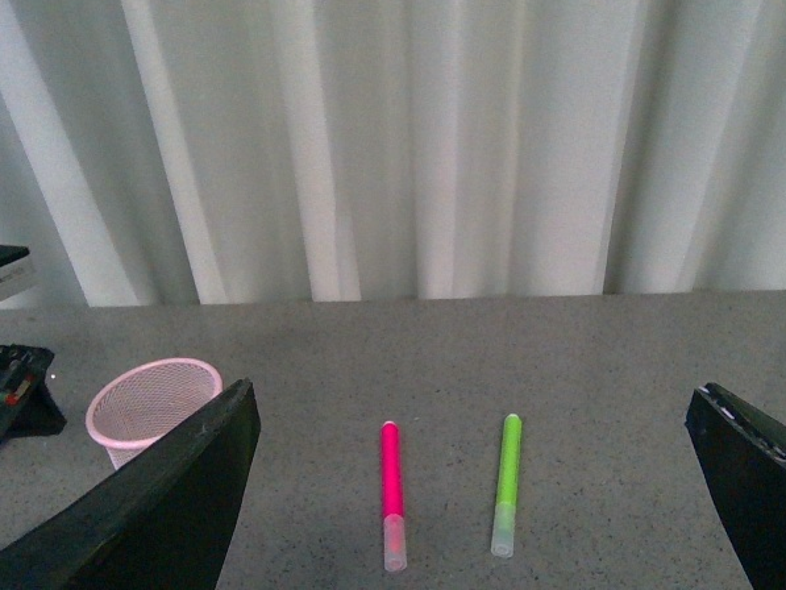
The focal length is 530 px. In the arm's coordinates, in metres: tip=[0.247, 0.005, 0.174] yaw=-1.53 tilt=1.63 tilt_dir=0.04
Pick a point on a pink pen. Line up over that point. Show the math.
Pink pen: pixel (390, 437)
Where the gripper would land: below the image
Error right in the image ~ -0.043 m
Error up in the image ~ 0.269 m
Image right, in the arm's axes = (cos(yaw), sin(yaw)) = (cos(-1.53), sin(-1.53)) = (0.041, -0.999)
Image up, in the arm's axes = (-sin(yaw), cos(yaw)) = (0.999, 0.041)
Move = error right * image right + error up * image up = -0.043 * (0.041, -0.999) + 0.269 * (0.999, 0.041) = (0.267, 0.054) m
New position = tip + move = (0.247, 0.005) + (0.267, 0.054) = (0.514, 0.059) m
Distance to move = sqrt(0.267**2 + 0.054**2) = 0.272 m
Already lined up (within 0.02 m)? 0.272 >= 0.02, so no
